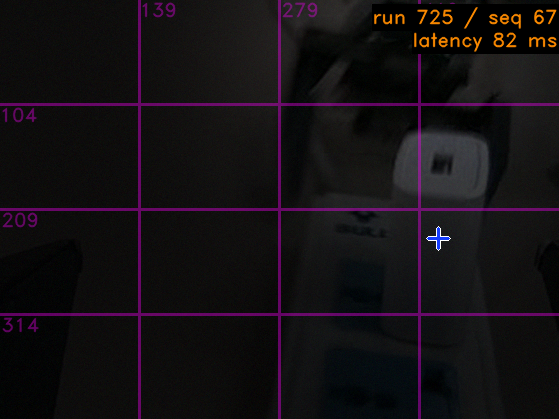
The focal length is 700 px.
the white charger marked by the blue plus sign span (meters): 0.07
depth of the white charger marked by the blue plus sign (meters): 0.19
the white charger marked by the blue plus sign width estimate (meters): 0.02
